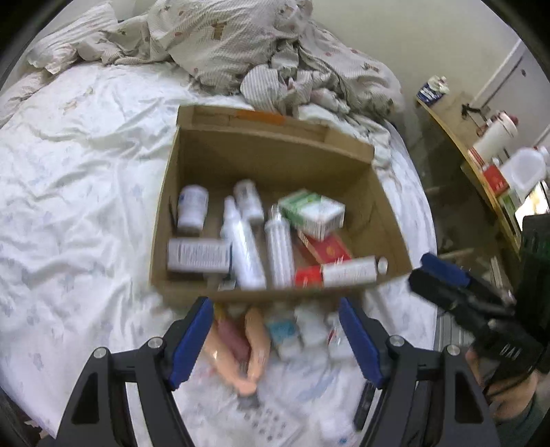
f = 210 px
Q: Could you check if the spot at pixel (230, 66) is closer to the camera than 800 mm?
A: yes
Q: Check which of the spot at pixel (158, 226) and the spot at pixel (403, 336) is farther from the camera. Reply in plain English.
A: The spot at pixel (403, 336).
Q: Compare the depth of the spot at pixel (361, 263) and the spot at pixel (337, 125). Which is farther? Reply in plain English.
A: Looks like the spot at pixel (337, 125).
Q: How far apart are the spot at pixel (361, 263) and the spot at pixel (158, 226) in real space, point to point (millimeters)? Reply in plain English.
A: About 202 mm.
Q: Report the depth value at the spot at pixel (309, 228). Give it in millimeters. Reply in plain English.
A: About 272 mm.
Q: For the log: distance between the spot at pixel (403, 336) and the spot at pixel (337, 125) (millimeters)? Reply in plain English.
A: 438 mm
